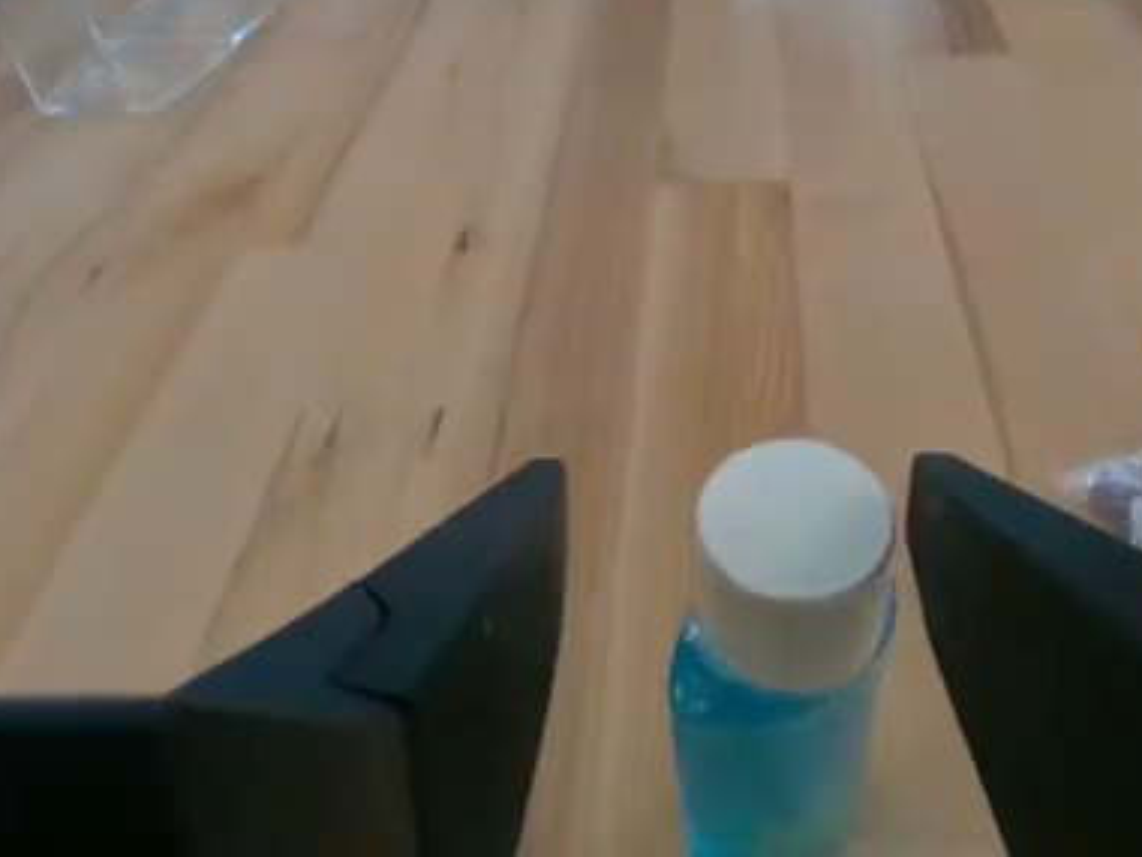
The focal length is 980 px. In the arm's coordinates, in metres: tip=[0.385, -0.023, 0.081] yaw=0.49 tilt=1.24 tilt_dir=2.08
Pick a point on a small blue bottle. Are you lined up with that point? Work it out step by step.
Small blue bottle: at (791, 620)
Where the gripper would land if lowered straight down: (751, 500)
Offset right in the picture ≈ 0.003 m
Offset up in the picture ≈ -0.012 m
Picture right, in the arm's axes = (cos(yaw), sin(yaw)) = (cos(0.49), sin(0.49)) = (0.882, 0.471)
Picture up, in the arm's axes = (-sin(yaw), cos(yaw)) = (-0.471, 0.882)
Move = offset right × picture right + offset up × picture up = 0.003 × (0.882, 0.471) + (-0.012) × (-0.471, 0.882) = (0.008, -0.009) m
Target = tip + move = (0.385, -0.023) + (0.008, -0.009) = (0.393, -0.032) m
Distance to move = √(0.008² + (-0.009)²) = 0.012 m
Lined up (within 0.02 m)? 0.012 < 0.02, so yes
